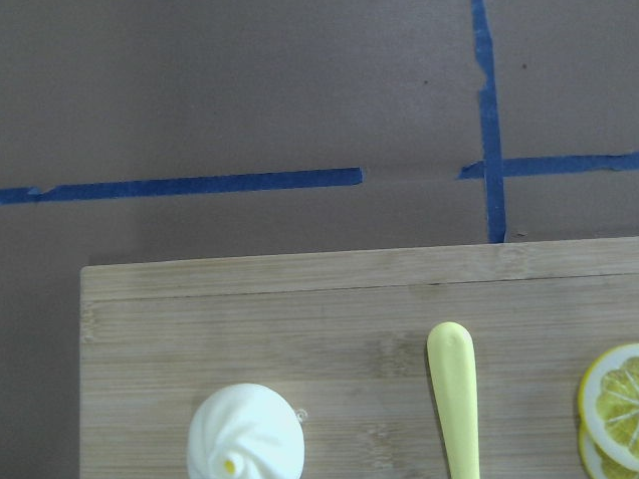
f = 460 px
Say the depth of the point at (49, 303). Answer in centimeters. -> It's about 27.6 cm away.
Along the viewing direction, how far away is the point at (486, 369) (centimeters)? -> Depth: 23.3 cm.
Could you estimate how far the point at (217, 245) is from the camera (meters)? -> It's roughly 0.269 m from the lens.
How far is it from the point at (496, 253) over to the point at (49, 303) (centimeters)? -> It comes to 25.6 cm.
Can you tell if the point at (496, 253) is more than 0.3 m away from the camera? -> no
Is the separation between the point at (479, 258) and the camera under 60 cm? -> yes
